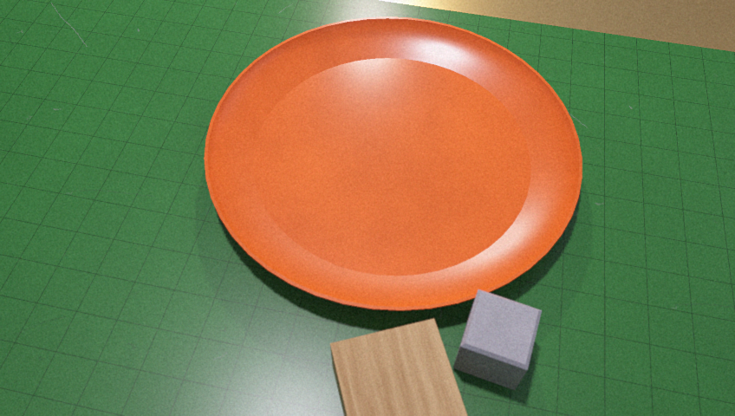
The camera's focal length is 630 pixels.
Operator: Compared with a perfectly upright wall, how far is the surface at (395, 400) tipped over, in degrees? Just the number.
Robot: 90
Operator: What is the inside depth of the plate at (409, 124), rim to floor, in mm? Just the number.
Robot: 10
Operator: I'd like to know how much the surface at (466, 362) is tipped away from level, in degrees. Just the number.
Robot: 90
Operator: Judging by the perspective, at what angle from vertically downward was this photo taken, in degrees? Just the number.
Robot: 34
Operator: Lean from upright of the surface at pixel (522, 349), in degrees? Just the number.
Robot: 90
